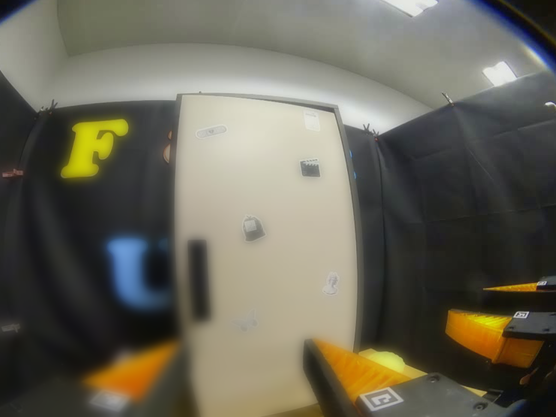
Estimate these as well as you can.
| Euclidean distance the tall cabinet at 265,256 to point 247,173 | 6.8 in |
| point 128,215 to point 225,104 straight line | 22.9 in |
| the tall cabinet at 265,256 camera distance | 15.7 in |
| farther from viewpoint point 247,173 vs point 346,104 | point 346,104 |
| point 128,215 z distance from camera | 29.4 in |
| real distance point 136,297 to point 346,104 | 64.7 in |
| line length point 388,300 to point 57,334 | 61.4 in |
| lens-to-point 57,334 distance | 19.3 in |
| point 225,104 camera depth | 18.6 in |
